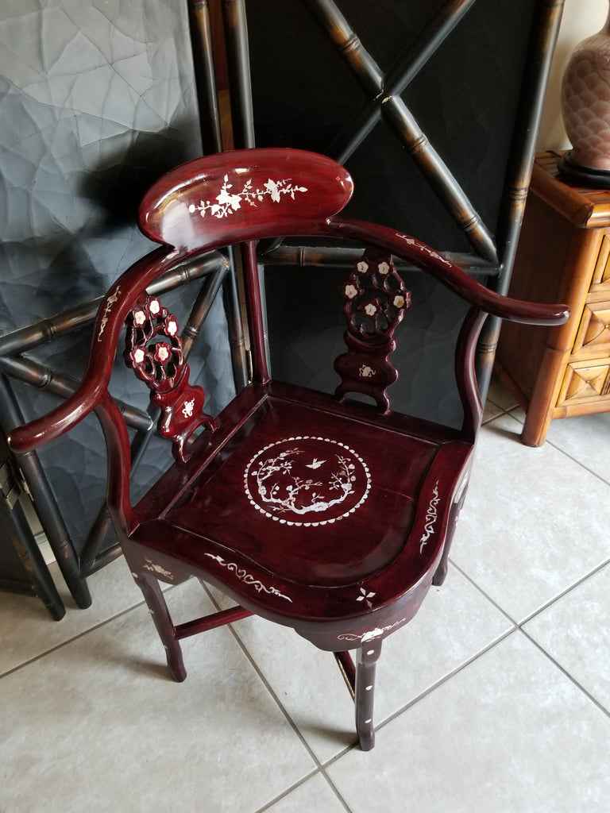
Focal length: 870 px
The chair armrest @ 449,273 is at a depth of 1.2 meters.
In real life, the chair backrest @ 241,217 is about 0.8 meters long.
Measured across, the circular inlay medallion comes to 0.2 meters.
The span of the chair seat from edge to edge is 0.4 meters.
